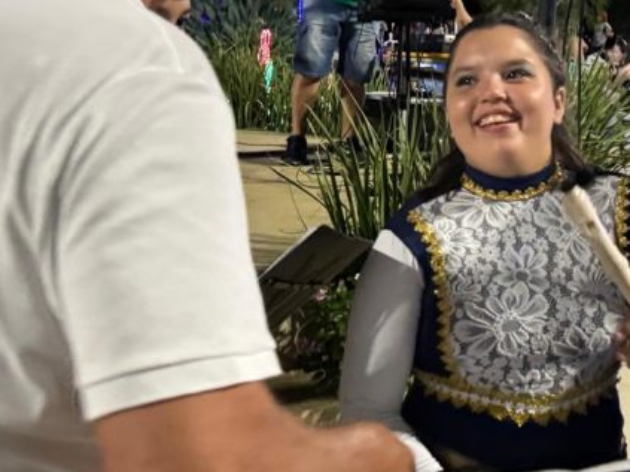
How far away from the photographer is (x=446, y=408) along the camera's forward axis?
1685mm

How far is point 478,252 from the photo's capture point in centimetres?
166

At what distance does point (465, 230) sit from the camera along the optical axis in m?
1.68

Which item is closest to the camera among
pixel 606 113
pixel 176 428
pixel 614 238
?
pixel 176 428

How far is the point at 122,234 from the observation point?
2.59 feet

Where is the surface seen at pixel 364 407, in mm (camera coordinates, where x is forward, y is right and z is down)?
(1657, 79, 266)

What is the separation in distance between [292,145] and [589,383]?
4107 millimetres

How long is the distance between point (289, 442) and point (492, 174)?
1.00 metres

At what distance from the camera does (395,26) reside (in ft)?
21.1

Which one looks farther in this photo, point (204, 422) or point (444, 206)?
point (444, 206)

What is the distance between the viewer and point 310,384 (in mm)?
3397

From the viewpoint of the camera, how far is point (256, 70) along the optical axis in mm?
9832

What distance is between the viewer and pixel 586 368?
1.66 metres

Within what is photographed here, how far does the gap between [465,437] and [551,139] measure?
0.53 m

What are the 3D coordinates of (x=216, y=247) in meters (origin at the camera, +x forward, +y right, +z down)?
(0.81, -0.07, 0.01)

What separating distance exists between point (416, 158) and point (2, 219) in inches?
116

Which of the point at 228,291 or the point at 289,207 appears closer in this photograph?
the point at 228,291

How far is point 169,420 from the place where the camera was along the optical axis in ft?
2.57

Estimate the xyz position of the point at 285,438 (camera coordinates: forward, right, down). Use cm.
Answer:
(83, -2, 16)

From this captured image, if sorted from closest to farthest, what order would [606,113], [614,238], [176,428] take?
[176,428], [614,238], [606,113]

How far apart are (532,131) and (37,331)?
1.06 m

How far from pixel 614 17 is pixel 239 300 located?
46.1 metres

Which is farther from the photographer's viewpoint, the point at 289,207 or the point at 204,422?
the point at 289,207
